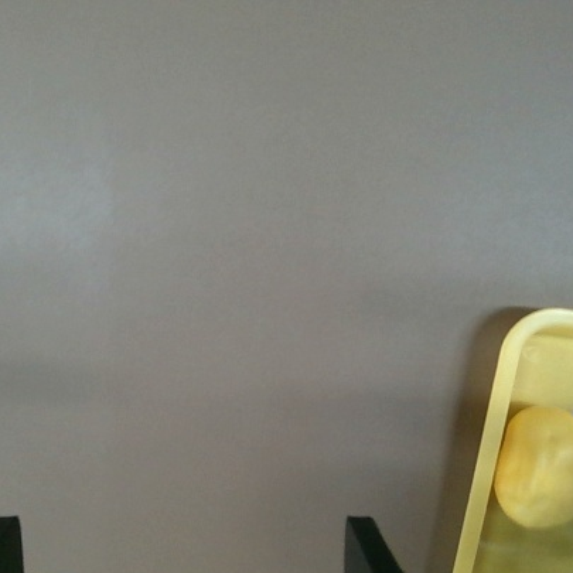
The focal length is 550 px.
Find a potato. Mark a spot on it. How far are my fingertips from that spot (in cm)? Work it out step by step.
Where the fingertips would meet: pixel (184, 552), depth ≈ 16.4 cm
Potato: pixel (546, 459), depth ≈ 40.5 cm
Forward = object depth - fingertip depth = 40.5 - 16.4 = 24.1 cm
Right of the fingertips ≈ 25.4 cm
Down from the fingertips ≈ 2.2 cm
Total distance = √(forward² + right² + down²) = √(24.1² + 25.4² + 2.2²) = 35.1 cm
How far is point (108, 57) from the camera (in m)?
0.430
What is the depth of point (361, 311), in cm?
43.9
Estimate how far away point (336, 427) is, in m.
0.458
